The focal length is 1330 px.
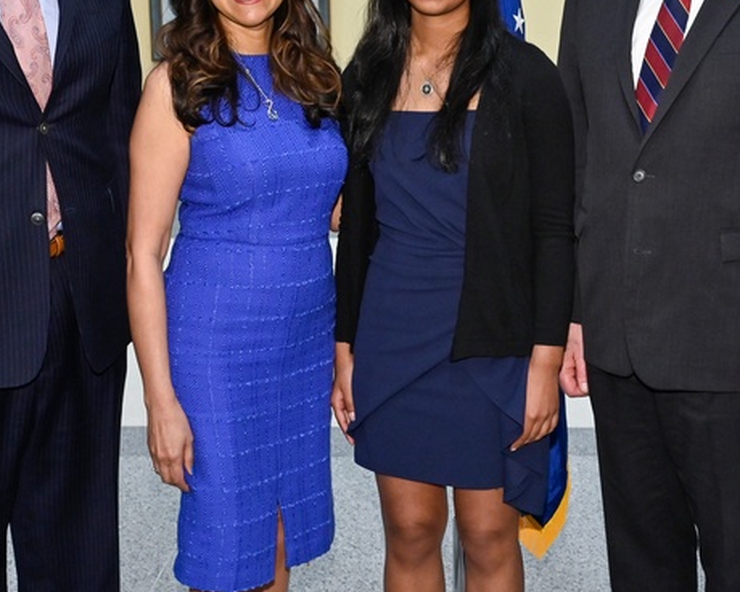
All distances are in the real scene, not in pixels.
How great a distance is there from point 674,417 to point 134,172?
107cm

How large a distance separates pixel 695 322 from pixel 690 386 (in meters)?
0.12

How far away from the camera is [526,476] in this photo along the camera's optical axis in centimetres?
252

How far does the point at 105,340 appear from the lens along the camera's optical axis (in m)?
2.45

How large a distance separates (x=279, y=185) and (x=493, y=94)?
0.42 m

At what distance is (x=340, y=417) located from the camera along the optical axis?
2.66m

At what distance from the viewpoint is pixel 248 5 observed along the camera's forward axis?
2.34 m

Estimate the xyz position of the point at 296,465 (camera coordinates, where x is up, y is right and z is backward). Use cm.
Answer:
(-32, -14, -253)

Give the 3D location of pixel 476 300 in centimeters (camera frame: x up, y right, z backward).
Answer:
(-1, 19, -239)

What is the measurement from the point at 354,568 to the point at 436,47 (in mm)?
1896

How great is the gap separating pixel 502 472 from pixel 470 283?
38cm

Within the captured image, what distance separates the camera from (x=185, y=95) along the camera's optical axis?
2.28m

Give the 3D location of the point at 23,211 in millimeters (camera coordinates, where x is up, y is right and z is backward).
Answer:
(143, -583, -2269)

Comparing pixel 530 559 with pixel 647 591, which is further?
pixel 530 559

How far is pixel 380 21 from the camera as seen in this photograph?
2501 millimetres

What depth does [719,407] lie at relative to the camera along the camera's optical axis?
2371mm

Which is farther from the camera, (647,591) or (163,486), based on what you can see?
(163,486)

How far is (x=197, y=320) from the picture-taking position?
2383 millimetres

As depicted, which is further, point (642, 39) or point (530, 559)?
point (530, 559)

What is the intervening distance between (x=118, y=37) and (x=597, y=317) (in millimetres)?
1012

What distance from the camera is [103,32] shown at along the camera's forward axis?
236 cm
